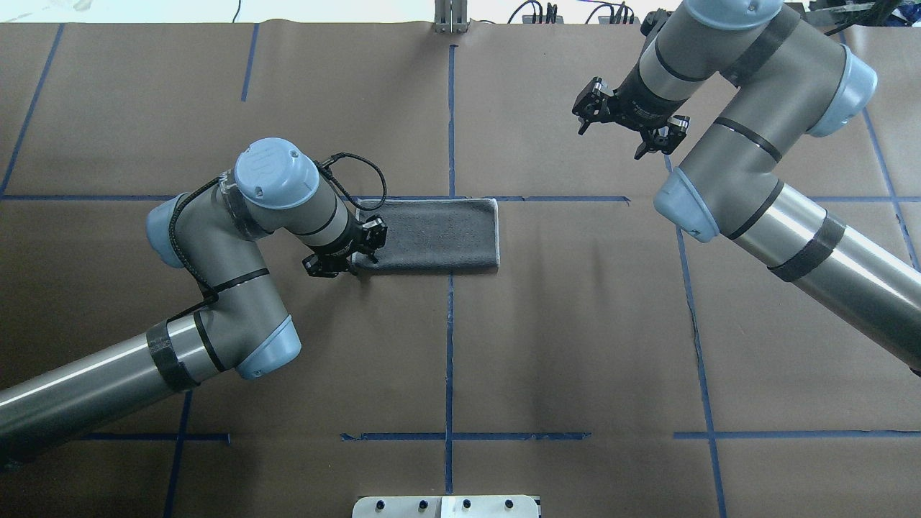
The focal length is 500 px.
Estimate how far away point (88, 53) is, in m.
1.002
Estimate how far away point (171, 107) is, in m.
0.968
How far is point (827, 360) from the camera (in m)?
0.802
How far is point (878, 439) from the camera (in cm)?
76.6
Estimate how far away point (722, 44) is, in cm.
48.1
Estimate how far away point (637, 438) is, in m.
0.758
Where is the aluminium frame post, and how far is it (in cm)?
(451, 16), 99.1 cm
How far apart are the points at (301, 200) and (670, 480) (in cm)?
64.3
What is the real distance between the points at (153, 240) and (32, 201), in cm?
55.6
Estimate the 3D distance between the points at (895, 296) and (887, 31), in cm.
90.2
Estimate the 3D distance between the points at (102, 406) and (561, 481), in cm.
58.3
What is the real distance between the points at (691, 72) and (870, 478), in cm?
66.7
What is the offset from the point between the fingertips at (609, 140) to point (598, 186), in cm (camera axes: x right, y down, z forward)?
2.2, 4.8, 14.5
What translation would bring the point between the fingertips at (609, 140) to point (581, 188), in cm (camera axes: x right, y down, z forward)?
-0.7, 5.1, 14.7
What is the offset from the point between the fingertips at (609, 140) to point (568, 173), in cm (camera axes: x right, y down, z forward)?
-2.7, 2.2, 16.3
